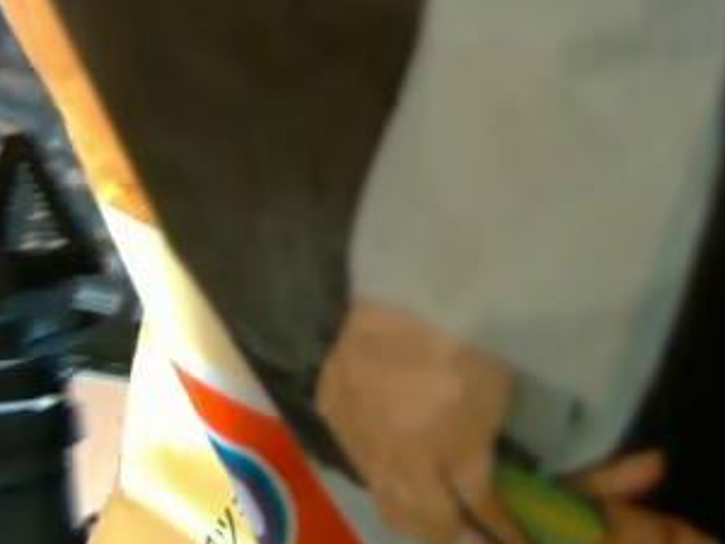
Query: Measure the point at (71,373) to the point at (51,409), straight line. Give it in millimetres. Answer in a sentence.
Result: The segment joining the point at (71,373) and the point at (51,409) has a length of 19 millimetres.
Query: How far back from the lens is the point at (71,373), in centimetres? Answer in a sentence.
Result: From where the picture was taken, the point at (71,373) is about 36.6 centimetres away.
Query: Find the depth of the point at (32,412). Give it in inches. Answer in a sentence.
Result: From the lens, the point at (32,412) is about 13.7 inches away.
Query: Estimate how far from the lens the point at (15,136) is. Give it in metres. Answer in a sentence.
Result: The depth of the point at (15,136) is 0.401 metres.
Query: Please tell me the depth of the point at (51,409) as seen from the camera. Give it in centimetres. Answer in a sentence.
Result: The camera is separated from the point at (51,409) by 35.4 centimetres.
